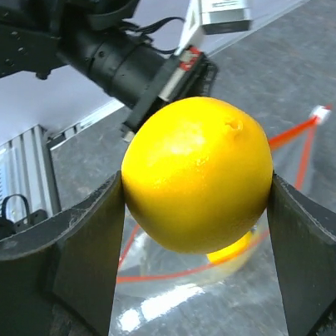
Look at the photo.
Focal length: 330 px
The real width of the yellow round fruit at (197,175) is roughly 6 cm.
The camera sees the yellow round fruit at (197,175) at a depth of 12 cm.
